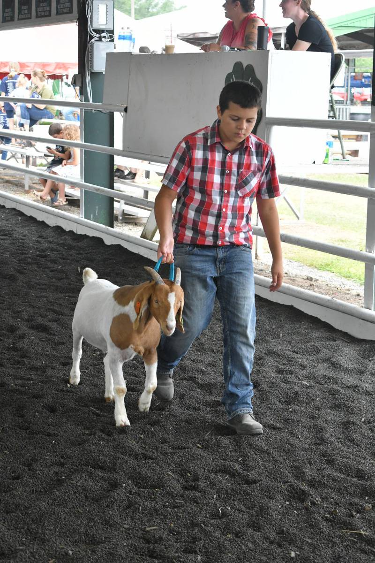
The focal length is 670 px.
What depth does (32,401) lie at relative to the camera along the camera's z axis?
11.3ft

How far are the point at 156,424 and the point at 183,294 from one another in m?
0.73

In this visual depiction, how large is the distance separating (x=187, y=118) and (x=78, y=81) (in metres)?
2.27

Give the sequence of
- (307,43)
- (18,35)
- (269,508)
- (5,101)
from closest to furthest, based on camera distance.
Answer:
(269,508) → (307,43) → (5,101) → (18,35)

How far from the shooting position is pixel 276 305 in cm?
533

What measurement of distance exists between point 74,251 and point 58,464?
4.29m

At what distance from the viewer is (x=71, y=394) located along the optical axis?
3557 millimetres

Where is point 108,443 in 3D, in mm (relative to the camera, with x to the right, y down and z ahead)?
(-359, 734, 3025)

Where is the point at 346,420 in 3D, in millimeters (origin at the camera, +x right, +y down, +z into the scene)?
(812, 707, 3395)

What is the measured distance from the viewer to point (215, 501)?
2.61m

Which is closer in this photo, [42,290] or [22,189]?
[42,290]

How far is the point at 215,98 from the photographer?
5762 millimetres

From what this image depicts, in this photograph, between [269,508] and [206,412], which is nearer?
[269,508]

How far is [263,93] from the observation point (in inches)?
208

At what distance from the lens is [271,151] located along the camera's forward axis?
3.11m

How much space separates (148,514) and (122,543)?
0.66 feet

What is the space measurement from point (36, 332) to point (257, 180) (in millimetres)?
2141

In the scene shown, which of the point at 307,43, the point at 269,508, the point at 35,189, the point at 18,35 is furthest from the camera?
the point at 18,35

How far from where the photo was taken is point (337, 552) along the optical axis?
2328 mm

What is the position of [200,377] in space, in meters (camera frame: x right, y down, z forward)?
(0.08, 0.56, 3.88)

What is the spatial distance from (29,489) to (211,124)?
13.0 feet

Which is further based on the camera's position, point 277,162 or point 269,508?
point 277,162

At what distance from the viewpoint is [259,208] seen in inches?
128
